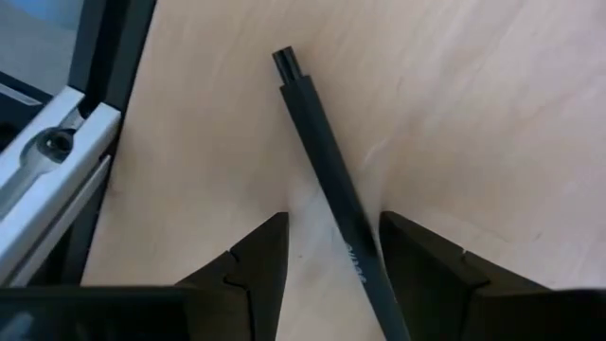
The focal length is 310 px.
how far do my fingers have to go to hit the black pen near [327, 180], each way Left 0.1 inches, up 0.7 inches, back 0.1 inches
